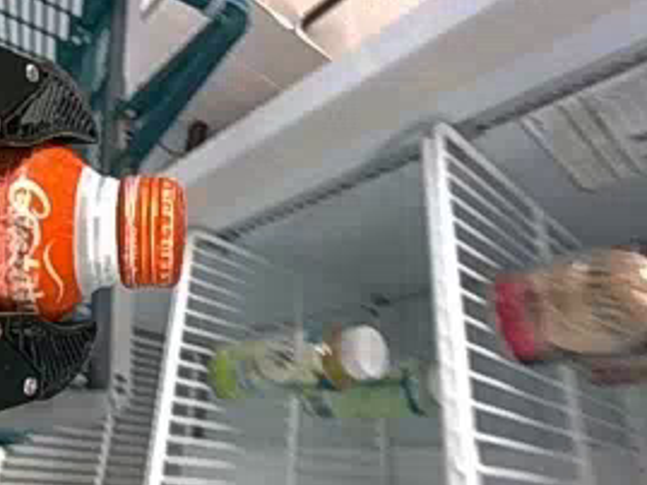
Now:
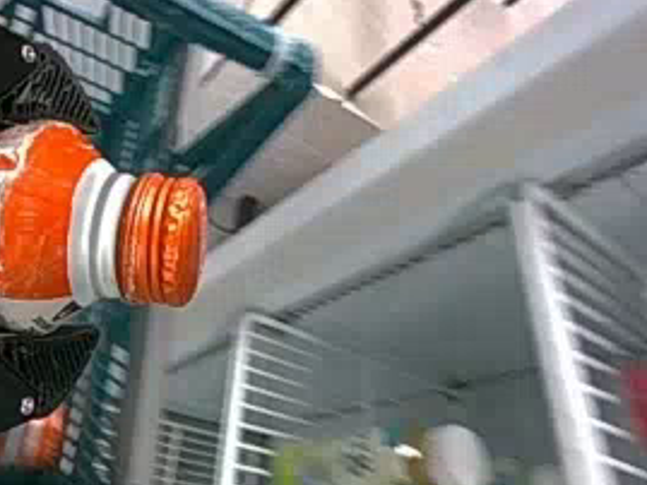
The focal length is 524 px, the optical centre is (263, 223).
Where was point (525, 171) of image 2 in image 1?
[440, 112]
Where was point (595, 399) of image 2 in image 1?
[468, 300]
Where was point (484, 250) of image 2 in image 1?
[404, 180]
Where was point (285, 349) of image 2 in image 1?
[227, 264]
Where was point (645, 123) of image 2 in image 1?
[537, 76]
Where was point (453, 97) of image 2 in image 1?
[383, 40]
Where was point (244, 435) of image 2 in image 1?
[187, 337]
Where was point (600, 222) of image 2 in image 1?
[498, 159]
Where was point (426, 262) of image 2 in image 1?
[354, 189]
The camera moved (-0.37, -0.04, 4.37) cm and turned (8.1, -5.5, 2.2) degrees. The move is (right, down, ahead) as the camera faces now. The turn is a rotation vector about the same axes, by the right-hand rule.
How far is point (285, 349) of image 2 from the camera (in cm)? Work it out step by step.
Match in image 1: (227, 264)
Lens distortion: small
Corrected for the turn = (227, 264) rotated by (-8.1, 5.5, -2.2) degrees = (280, 340)
Parallax in y = 340 − 349 = -9 px, too small to triangulate
Depth ≈ 55.2 cm
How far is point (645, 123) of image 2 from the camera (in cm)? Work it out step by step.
Match in image 1: (537, 76)
Lens distortion: small
Corrected for the turn = (537, 76) rotated by (-8.1, 5.5, -2.2) degrees = (590, 136)
Parallax in x = 590 − 645 = -55 px
Pixels from centre = 590 − 263 = 327 px
Depth = (focal length × move right − pixels from centre × move ahead) / parallax = (524 × (-0.37) − 327 × 4.37) / (-55) = (-193.88 − 1428.99) / (-55) = -1622.87 / (-55) = 29.5 cm
